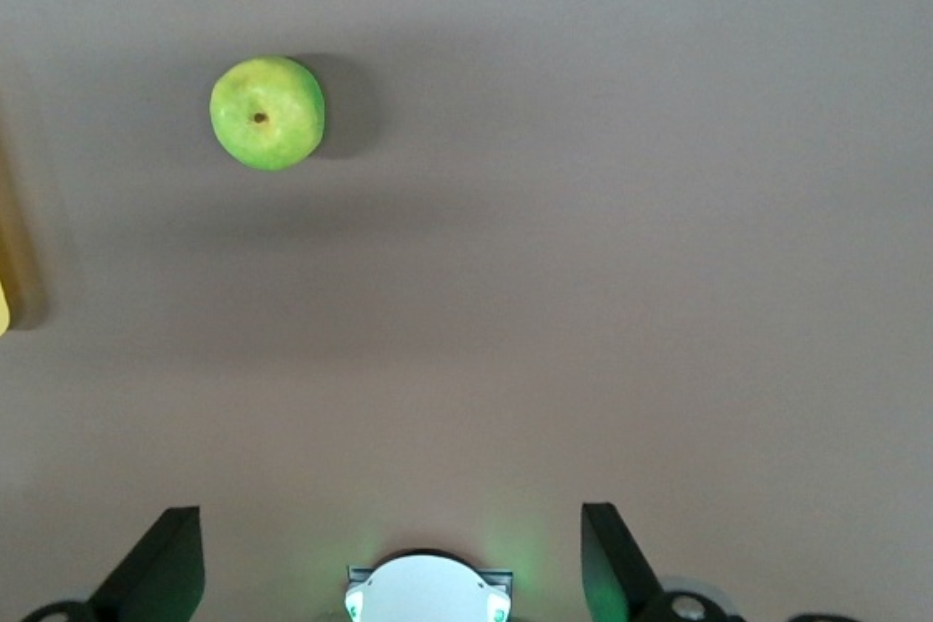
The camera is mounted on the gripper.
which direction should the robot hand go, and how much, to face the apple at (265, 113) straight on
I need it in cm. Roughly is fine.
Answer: left: 10 centimetres and up: 14 centimetres
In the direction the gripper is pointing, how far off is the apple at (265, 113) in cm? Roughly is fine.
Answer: 30 centimetres
